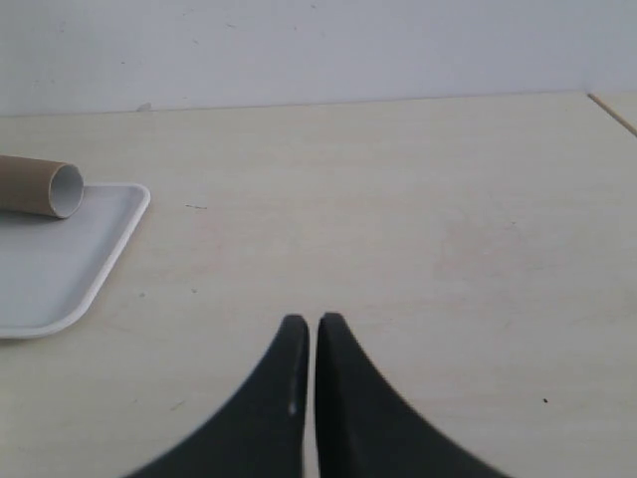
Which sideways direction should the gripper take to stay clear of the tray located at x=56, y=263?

Right.

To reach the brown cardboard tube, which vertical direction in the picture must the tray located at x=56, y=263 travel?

Up.

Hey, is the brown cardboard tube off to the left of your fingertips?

Yes.

